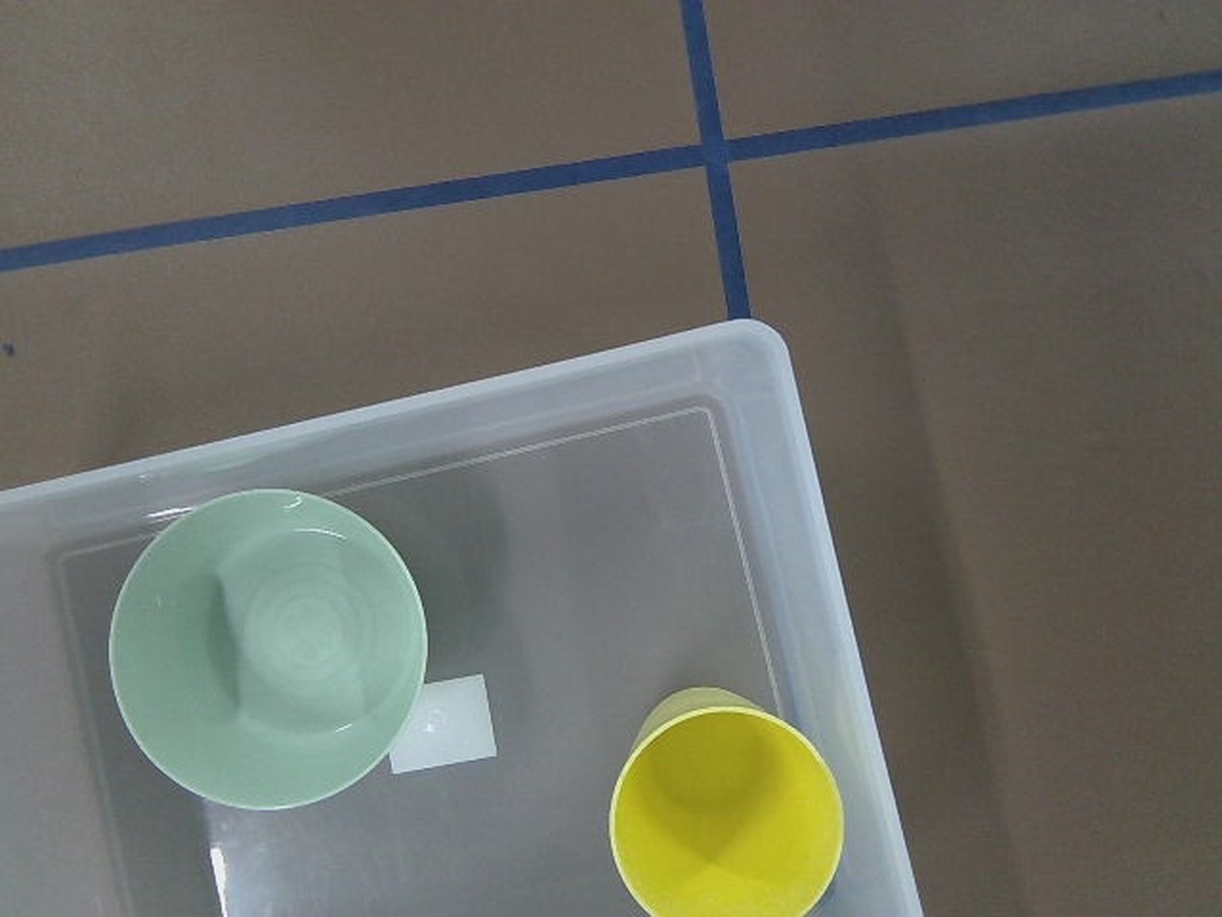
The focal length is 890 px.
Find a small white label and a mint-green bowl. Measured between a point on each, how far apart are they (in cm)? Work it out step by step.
Small white label: pixel (443, 726), depth ≈ 37.6 cm
Mint-green bowl: pixel (268, 646), depth ≈ 37.5 cm
Gap across the image ≈ 8.2 cm
Depth gap = 37.6 - 37.5 = 0.1 cm
Straight-line distance = sqrt(gap across the image^2 + depth gap^2) = sqrt(8.2^2 + 0.1^2) = 8.2 cm
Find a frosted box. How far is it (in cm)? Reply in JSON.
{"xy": [804, 497], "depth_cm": 28.4}
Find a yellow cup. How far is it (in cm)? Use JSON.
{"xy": [728, 826], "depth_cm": 34.9}
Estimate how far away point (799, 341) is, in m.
0.38
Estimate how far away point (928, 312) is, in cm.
38.4
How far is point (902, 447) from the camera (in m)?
0.38
